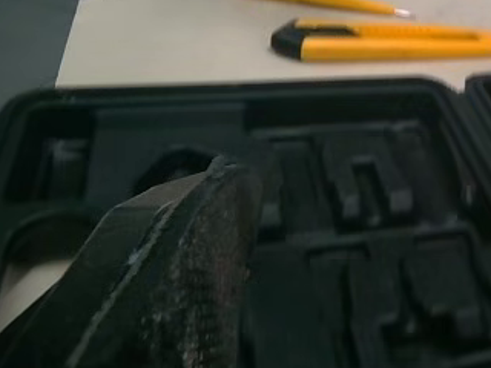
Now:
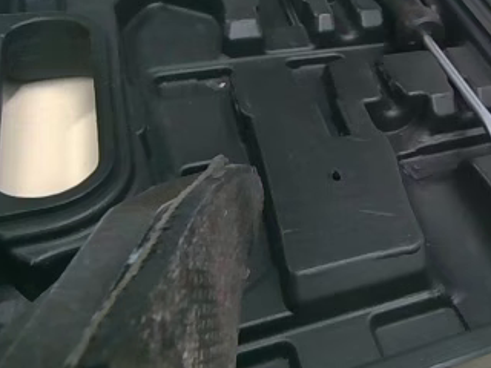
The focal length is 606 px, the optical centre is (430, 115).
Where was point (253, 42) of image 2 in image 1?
[273, 229]
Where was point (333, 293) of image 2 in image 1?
out of view
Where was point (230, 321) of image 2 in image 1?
on the gripper
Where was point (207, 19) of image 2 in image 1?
hidden
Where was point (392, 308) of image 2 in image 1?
out of view
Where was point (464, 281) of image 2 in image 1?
out of view
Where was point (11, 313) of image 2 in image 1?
out of view
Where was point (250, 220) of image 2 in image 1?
on the gripper
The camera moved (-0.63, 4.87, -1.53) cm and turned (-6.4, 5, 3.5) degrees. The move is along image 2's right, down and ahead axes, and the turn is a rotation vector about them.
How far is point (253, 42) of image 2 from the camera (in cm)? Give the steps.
Match in image 1: (273, 229)
Lens distortion: small
With the camera's turn undone = (273, 229) rotated by (6.4, -5, -3.5) degrees = (223, 173)
Shift in y = 173 - 42 = 131 px
Pixels from centre = 173 - 115 = 58 px
Depth = (focal length × move down - pixels from centre × move ahead) / shift = (606 × 4.87 - 58 × (-1.53)) / 131 = (2951.22 - (-88.74)) / 131 = 3039.96 / 131 = 23.2 cm
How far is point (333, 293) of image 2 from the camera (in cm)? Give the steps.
Match in image 1: out of view, so can't triangulate
Depth by eye ≈ 15.4 cm
